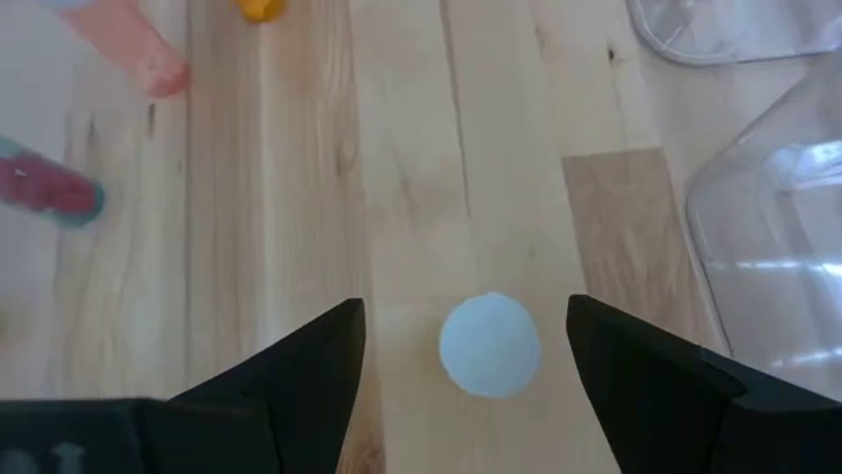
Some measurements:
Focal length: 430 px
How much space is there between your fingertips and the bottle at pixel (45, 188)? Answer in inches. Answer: Approximately 6.5 in.
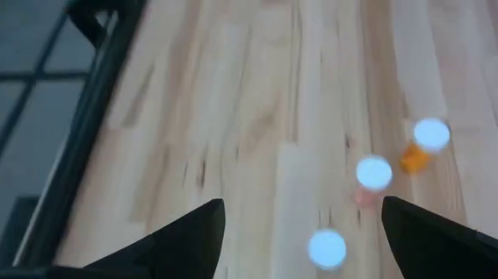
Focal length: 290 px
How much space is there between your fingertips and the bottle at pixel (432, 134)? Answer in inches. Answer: Approximately 6.4 in.
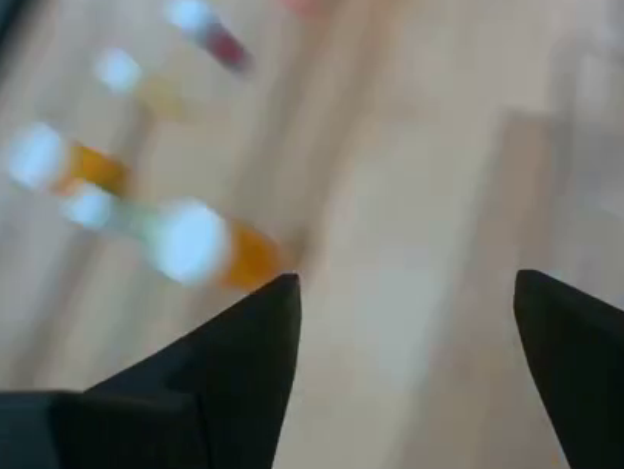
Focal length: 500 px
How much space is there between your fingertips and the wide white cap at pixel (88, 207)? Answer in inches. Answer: Approximately 10.9 in.
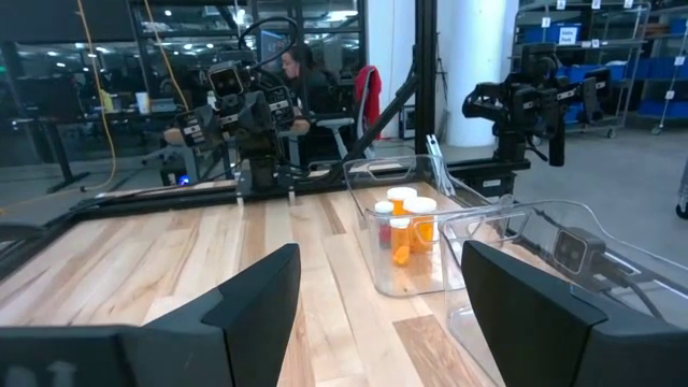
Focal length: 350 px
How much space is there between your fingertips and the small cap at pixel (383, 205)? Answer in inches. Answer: Approximately 15.6 in.
